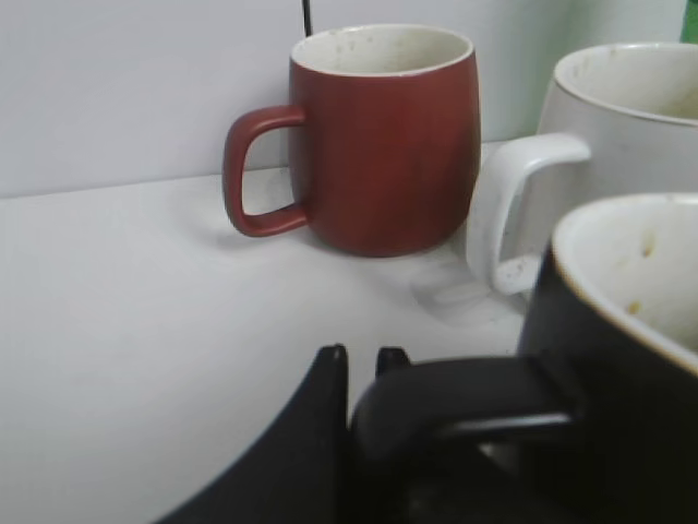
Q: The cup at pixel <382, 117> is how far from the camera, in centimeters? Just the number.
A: 20.3
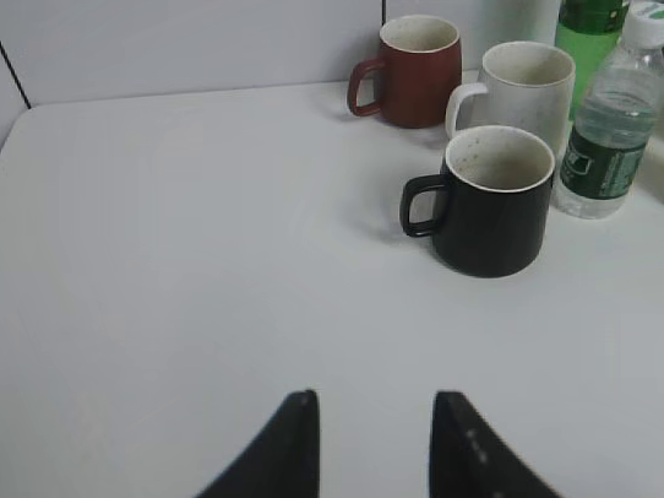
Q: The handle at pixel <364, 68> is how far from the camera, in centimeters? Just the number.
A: 58.0
